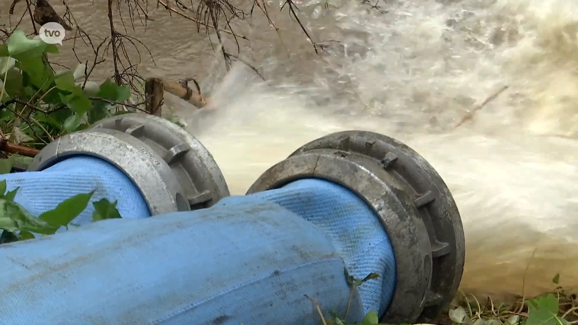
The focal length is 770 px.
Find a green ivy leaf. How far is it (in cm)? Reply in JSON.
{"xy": [67, 210], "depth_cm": 71.6}
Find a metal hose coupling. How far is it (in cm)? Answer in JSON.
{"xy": [396, 208], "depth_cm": 82.2}
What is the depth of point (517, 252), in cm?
113.2
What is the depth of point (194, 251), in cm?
64.2
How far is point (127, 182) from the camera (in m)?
0.888
